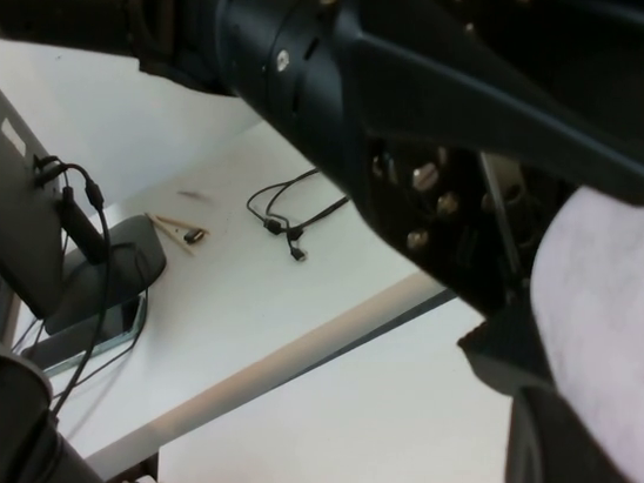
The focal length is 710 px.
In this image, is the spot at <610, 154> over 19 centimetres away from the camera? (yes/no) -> No
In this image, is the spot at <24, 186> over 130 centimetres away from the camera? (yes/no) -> No
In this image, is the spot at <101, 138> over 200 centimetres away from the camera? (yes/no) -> No
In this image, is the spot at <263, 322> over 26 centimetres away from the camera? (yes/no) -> Yes
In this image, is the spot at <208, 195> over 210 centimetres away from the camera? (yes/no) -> No
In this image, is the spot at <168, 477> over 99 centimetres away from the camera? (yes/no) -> No
